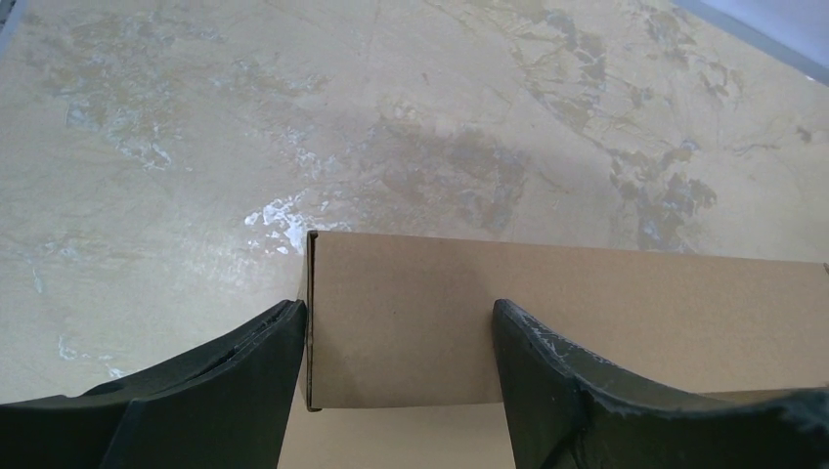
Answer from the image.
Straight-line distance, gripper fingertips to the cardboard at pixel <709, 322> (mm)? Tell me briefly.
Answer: I'd put it at 135 mm.
